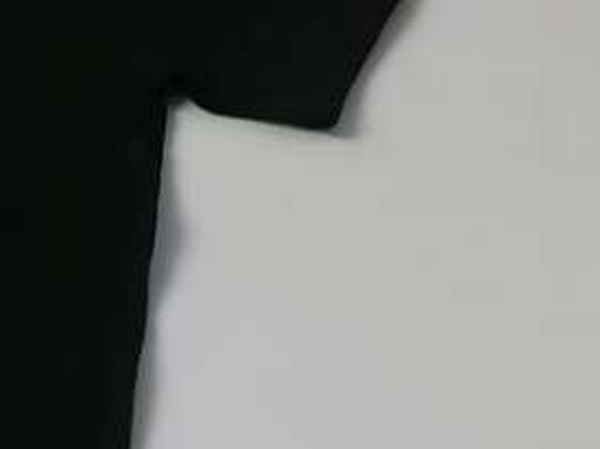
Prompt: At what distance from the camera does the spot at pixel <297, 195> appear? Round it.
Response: 47 centimetres

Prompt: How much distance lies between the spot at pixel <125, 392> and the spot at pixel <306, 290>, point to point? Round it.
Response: 7 centimetres

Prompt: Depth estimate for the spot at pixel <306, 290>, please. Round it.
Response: 45 centimetres

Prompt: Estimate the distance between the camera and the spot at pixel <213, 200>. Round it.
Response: 47 centimetres

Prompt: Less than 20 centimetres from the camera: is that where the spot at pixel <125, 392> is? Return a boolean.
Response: False

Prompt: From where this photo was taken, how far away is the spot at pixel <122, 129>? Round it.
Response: 49 centimetres

